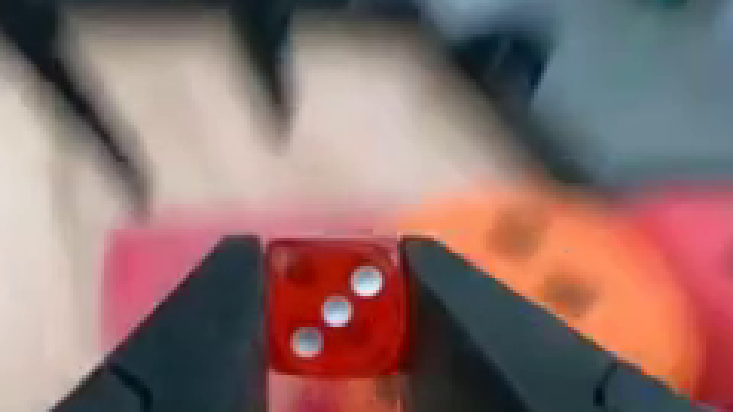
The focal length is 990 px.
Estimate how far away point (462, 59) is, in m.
0.580
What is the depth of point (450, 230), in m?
0.305
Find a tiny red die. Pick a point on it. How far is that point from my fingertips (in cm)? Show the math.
Where the fingertips would meet: at (340, 286), depth ≈ 10.9 cm
Tiny red die: at (334, 276), depth ≈ 9.9 cm
Ahead = object depth - fingertip depth = 9.9 - 10.9 = -1.0 cm
Right of the fingertips ≈ -0.2 cm
Down from the fingertips ≈ -0.3 cm
Total distance = sqrt(ahead^2 + right^2 + down^2) = sqrt((-1.0)^2 + (-0.2)^2 + (-0.3)^2) = 1.1 cm
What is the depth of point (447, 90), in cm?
57.6
